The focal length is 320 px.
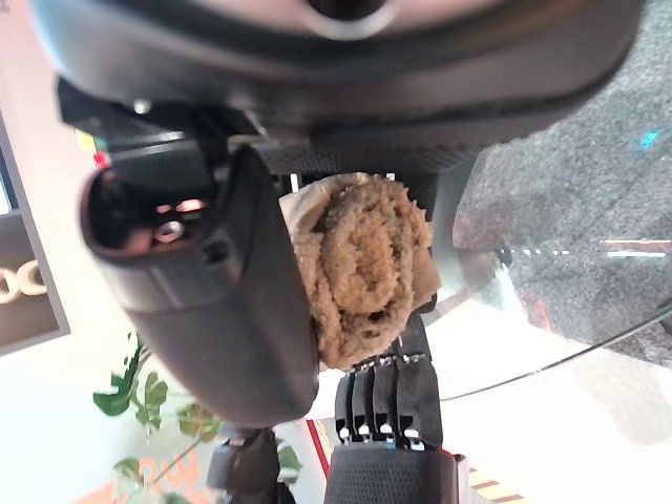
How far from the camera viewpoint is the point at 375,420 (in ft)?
0.638

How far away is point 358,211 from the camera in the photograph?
0.094m

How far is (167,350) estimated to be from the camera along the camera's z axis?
0.065 metres

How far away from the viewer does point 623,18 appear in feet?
0.140

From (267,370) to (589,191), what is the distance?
587mm

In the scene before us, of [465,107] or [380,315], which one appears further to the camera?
[380,315]

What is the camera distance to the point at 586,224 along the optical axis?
49.3 centimetres

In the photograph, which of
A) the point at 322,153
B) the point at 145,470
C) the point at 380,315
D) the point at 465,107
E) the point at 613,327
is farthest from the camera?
the point at 145,470

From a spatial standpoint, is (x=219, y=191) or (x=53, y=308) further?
(x=53, y=308)

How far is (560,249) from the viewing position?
53.2 centimetres

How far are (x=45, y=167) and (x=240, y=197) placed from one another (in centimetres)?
168.6

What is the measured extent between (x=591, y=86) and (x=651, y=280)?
0.570 meters

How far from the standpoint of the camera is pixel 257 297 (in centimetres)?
6.2

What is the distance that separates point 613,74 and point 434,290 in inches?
2.86

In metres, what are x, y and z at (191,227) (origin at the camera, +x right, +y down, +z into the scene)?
(-0.024, -0.006, 0.054)

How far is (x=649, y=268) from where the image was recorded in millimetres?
443

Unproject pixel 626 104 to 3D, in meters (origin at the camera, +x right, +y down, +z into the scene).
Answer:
(0.393, -0.210, 0.425)

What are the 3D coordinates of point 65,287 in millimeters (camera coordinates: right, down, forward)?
(-1055, 104, 1257)

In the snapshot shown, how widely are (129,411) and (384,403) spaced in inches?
60.26

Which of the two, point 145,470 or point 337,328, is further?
point 145,470

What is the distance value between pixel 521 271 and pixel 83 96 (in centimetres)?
67.3

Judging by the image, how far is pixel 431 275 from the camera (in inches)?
4.31

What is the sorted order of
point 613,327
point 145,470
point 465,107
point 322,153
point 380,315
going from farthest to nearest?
point 145,470 > point 613,327 > point 380,315 > point 322,153 > point 465,107
